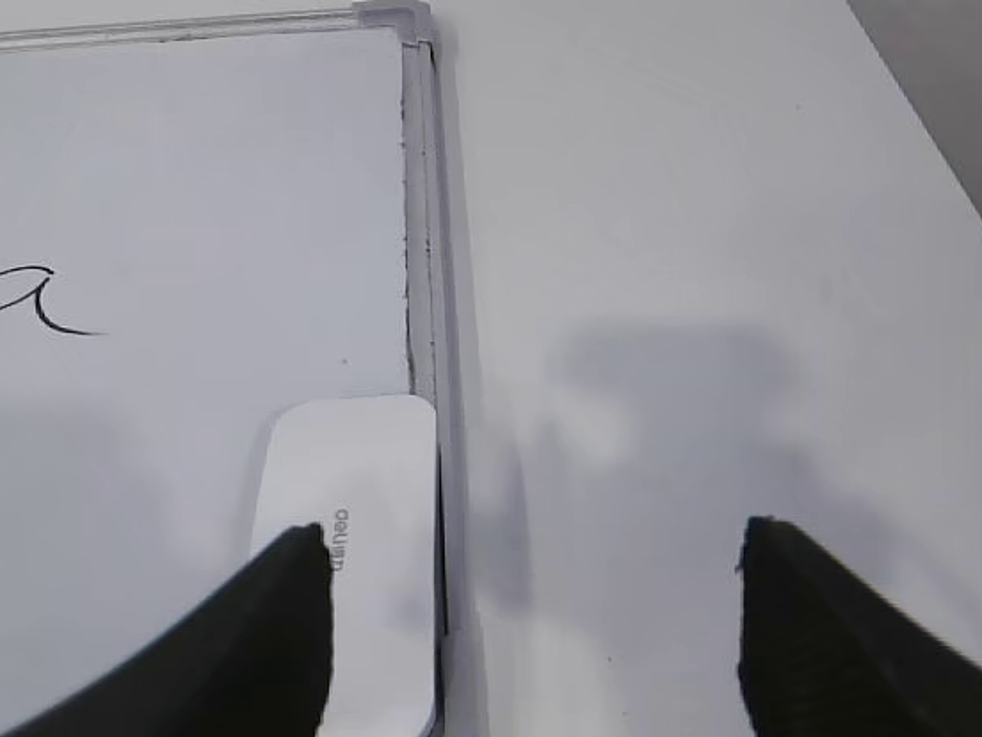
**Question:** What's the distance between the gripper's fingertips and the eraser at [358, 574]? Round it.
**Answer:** 7 in in a straight line.

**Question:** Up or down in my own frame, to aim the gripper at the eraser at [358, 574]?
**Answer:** It's down in the gripper's frame.

